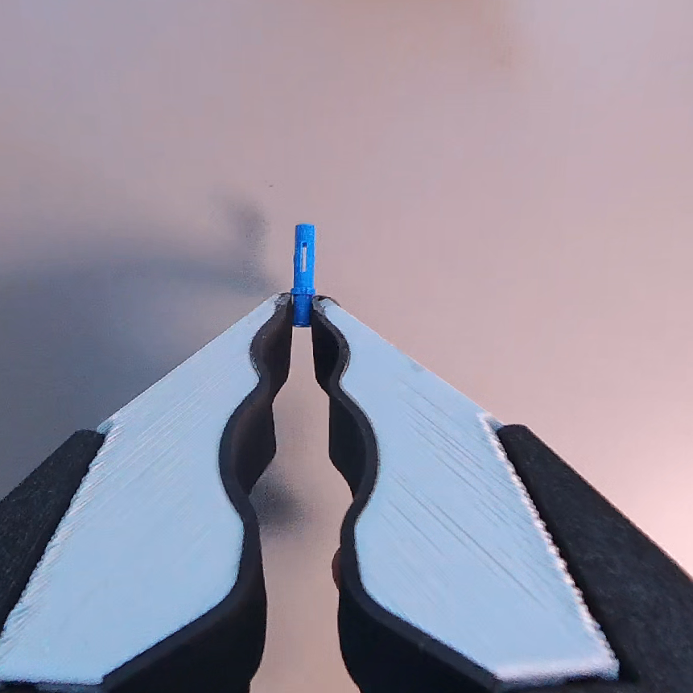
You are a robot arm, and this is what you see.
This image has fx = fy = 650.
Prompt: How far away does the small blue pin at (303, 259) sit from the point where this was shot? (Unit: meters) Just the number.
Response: 0.148

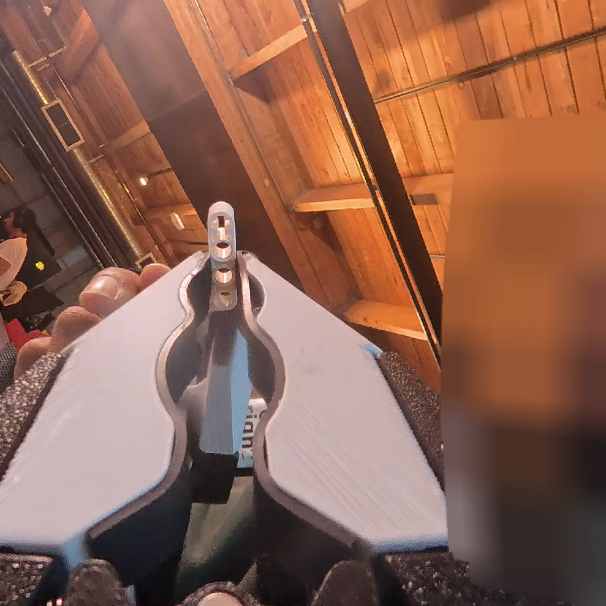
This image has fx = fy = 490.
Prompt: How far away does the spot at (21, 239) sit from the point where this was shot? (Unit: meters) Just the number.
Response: 3.512

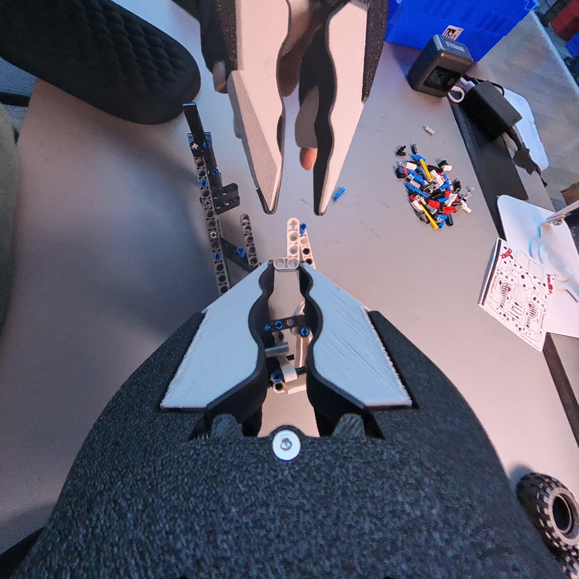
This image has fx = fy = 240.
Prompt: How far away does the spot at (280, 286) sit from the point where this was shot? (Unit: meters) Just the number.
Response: 0.240

